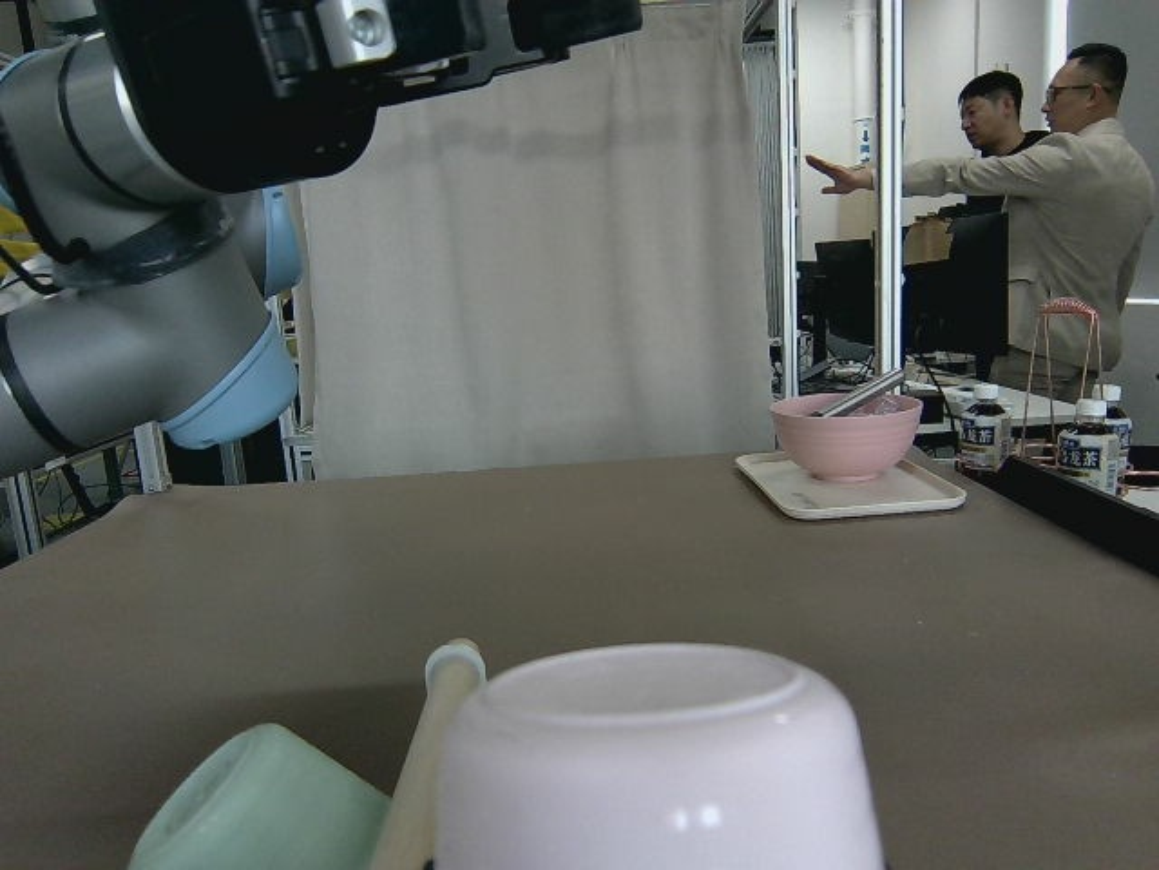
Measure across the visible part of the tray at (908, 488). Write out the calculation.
Actual size ≈ 25.5 cm
Edge pixels: (756, 483), (963, 498)
Size in pixels = √((963 - 756)² + (498 - 483)²) = 208 px
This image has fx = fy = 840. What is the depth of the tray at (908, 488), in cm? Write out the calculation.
Distance = focal length · actual size / size in pixels = 840 · 25.5 / 208 = 103.0 cm
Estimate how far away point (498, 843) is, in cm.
9.0
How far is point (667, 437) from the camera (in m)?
1.92
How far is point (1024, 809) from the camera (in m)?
0.45
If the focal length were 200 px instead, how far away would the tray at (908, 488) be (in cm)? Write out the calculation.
Distance = focal length · actual size / size in pixels = 200 · 25.5 / 208 = 24.5 cm
